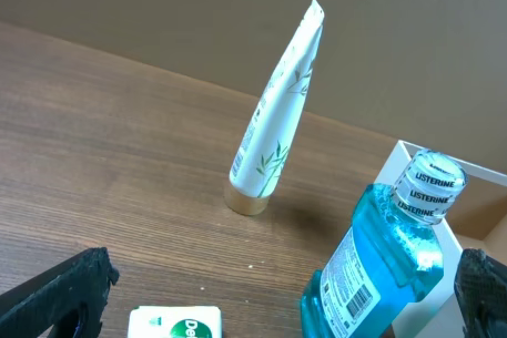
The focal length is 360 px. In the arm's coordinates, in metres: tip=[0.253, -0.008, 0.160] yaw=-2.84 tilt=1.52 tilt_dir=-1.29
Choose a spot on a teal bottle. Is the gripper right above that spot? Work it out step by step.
Teal bottle: pixel (384, 270)
Going straight down, the gripper lands: below the picture
Offset right in the picture ≈ 0.086 m
Offset up in the picture ≈ 0.077 m
Picture right, in the arm's axes = (cos(yaw), sin(yaw)) = (cos(-2.84), sin(-2.84)) = (-0.955, -0.297)
Picture up, in the arm's axes = (-sin(yaw), cos(yaw)) = (0.297, -0.955)
Move = offset right × picture right + offset up × picture up = 0.086 × (-0.955, -0.297) + 0.077 × (0.297, -0.955) = (-0.059, -0.099) m
New position = tip + move = (0.253, -0.008) + (-0.059, -0.099) = (0.194, -0.107) m
Length of the move = √((-0.059)² + (-0.099)²) = 0.115 m
Lined up (within 0.02 m)? 0.115 ≥ 0.02, so no
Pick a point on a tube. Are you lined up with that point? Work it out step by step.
Tube: pixel (260, 159)
Going straight down, the gripper lands: below the picture
Offset right in the picture ≈ 0.014 m
Offset up in the picture ≈ 0.216 m
Picture right, in the arm's axes = (cos(yaw), sin(yaw)) = (cos(-2.84), sin(-2.84)) = (-0.955, -0.297)
Picture up, in the arm's axes = (-sin(yaw), cos(yaw)) = (0.297, -0.955)
Move = offset right × picture right + offset up × picture up = 0.014 × (-0.955, -0.297) + 0.216 × (0.297, -0.955) = (0.051, -0.210) m
New position = tip + move = (0.253, -0.008) + (0.051, -0.210) = (0.304, -0.218) m
Length of the move = √(0.051² + (-0.210)²) = 0.216 m
Lined up (within 0.02 m)? 0.216 ≥ 0.02, so no
